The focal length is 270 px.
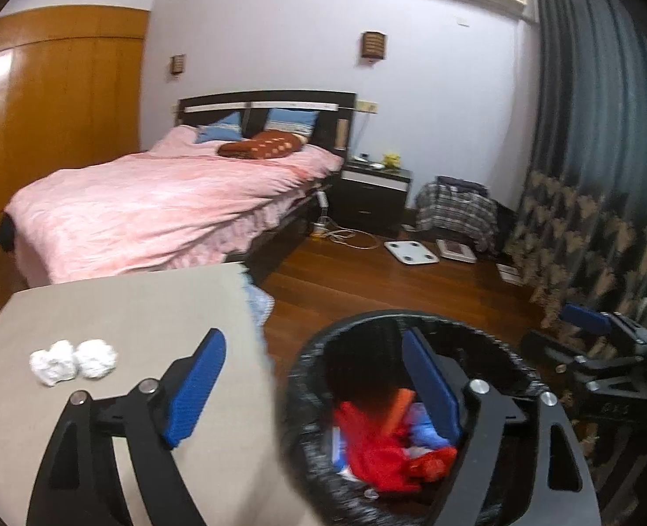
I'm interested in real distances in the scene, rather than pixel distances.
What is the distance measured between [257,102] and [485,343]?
8.179 ft

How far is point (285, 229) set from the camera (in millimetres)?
1414

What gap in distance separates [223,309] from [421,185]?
2.035 metres

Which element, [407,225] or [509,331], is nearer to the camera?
[509,331]

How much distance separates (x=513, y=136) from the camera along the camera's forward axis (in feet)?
5.252

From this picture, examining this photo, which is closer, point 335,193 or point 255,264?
point 255,264

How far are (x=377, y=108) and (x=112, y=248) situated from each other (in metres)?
2.055

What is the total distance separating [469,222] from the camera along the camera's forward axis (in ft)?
5.839

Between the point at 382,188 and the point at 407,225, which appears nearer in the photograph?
the point at 382,188

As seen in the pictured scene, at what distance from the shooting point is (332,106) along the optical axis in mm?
1918

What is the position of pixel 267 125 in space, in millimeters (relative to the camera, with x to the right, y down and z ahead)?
(-452, -1139, 1999)

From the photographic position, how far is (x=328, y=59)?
1790 millimetres

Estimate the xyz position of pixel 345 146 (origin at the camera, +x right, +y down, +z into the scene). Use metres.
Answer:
(0.184, -0.942, 2.036)

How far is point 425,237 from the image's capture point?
6.460ft

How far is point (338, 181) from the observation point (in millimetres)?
1875

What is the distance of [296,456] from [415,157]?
2.184 meters

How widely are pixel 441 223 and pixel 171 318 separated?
1898mm

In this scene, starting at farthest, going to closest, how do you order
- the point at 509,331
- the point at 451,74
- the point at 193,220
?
the point at 451,74 → the point at 509,331 → the point at 193,220

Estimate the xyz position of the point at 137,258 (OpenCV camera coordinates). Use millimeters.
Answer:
(-478, -12, 575)

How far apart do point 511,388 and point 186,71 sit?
11.374 ft

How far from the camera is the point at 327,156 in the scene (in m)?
1.910

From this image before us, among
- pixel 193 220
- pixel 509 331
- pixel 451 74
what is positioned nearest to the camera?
pixel 193 220

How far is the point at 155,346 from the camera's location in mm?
300
